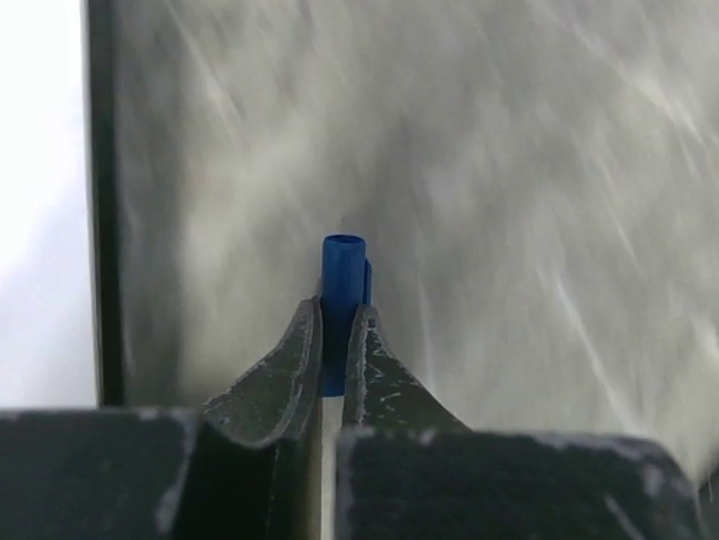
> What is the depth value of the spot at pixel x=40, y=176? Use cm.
Its depth is about 14.4 centimetres.
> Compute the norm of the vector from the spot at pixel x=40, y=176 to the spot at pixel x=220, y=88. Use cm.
They're about 5.1 centimetres apart.
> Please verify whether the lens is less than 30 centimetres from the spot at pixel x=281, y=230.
Yes
